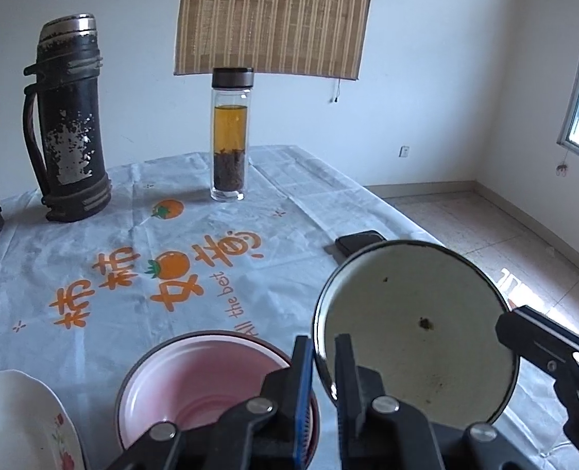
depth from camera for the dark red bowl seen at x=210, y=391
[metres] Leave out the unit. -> 0.20
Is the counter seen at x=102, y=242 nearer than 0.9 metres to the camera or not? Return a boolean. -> true
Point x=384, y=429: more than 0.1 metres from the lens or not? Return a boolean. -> false
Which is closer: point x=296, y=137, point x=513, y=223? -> point x=296, y=137
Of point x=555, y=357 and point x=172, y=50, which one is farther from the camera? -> point x=172, y=50
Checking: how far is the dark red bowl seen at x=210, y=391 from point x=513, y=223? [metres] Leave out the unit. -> 3.27
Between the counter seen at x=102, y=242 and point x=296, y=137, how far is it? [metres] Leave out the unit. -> 1.77
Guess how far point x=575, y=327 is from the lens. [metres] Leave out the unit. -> 1.37
